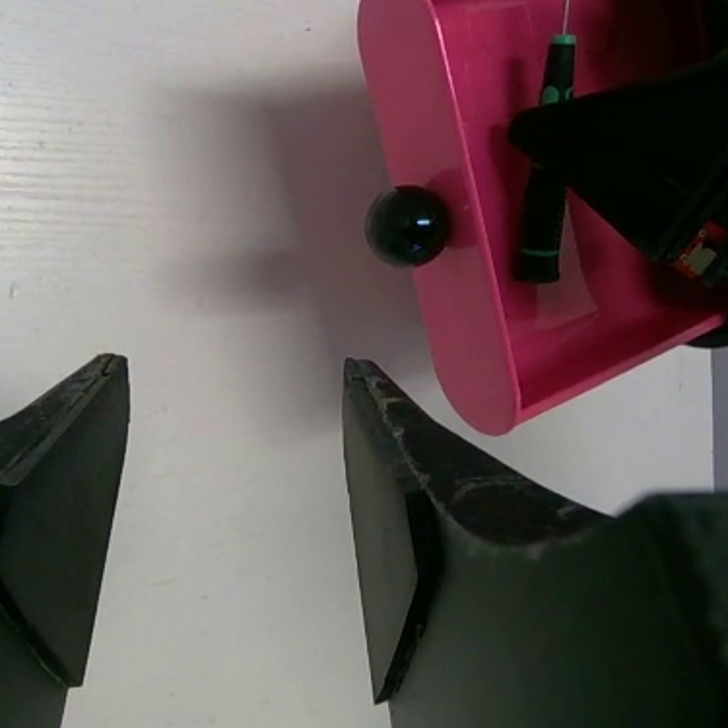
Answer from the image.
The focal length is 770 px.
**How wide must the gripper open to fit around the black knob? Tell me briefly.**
The black knob has a width of 2.9 centimeters.

